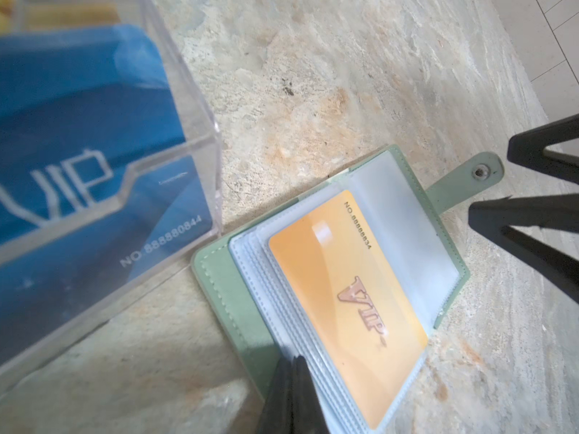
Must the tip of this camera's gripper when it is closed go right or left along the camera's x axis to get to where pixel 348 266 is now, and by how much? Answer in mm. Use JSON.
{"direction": "right", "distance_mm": 27}

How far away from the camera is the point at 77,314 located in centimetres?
6.9

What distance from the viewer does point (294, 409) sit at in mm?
65

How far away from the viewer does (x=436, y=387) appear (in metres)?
0.14

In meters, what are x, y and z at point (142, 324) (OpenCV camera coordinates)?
(-0.050, 0.034, 0.081)

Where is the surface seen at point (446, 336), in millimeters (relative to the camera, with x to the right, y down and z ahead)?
(102, 73, 153)

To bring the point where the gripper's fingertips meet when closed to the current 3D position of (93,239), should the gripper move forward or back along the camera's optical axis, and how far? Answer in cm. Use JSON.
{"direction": "back", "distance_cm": 2.6}

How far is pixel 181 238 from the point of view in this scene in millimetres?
85

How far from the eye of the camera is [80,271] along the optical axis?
65mm

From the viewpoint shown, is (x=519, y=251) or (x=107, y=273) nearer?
(x=107, y=273)

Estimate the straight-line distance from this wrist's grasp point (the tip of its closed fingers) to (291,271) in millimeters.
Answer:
36

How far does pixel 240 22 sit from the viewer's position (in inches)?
5.80

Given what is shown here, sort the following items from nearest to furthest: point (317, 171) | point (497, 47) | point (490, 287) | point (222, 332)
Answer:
point (222, 332) → point (317, 171) → point (490, 287) → point (497, 47)

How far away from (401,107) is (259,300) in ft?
0.65

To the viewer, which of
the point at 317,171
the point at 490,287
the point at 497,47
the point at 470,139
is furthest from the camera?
the point at 497,47

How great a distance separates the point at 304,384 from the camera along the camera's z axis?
73 millimetres

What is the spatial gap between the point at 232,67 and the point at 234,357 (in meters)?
0.13

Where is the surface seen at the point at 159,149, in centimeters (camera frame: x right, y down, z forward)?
(-3.6, -1.7, 6.9)

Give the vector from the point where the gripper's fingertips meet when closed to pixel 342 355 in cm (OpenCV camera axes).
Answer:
(2.2, -0.2, 0.6)

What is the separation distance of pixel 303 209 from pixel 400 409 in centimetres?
10.9

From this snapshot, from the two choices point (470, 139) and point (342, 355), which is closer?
point (342, 355)

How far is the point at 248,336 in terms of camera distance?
3.48 inches

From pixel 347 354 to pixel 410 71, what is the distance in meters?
0.25

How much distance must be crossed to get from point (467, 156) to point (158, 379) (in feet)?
0.99

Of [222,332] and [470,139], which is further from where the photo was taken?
[470,139]

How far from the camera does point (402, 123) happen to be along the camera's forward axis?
0.666 feet
